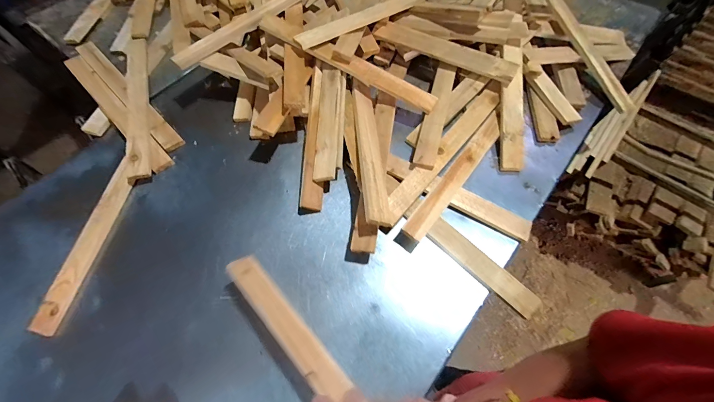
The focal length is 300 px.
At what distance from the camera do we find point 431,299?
61.4 cm

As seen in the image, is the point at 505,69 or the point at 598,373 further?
the point at 505,69

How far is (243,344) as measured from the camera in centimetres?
58.4

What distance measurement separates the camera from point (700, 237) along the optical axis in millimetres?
1011

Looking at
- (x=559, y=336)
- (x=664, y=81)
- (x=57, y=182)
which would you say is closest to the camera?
(x=57, y=182)

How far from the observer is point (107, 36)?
1010 mm

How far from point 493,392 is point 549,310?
1.194 metres

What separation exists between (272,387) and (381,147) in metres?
0.533

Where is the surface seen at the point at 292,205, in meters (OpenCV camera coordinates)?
(-0.152, 0.010, 0.713)

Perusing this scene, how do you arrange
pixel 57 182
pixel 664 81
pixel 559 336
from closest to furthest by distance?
pixel 57 182 → pixel 559 336 → pixel 664 81

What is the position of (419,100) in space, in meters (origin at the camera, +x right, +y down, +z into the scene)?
(0.156, -0.249, 0.747)

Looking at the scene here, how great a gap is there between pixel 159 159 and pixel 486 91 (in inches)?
34.22

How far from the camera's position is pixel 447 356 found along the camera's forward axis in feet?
1.847

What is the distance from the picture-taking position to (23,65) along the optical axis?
5.333 ft

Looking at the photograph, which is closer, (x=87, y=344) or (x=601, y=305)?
(x=87, y=344)

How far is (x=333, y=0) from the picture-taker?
3.361 feet

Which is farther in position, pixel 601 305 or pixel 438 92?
pixel 601 305

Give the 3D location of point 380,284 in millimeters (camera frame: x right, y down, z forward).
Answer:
(48, 172, 623)

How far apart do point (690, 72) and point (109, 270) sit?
276.0 cm

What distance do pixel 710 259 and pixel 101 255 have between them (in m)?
1.803

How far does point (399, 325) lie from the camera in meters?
0.590

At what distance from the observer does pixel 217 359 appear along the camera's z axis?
0.577 metres

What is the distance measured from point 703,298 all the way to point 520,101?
1.409 metres
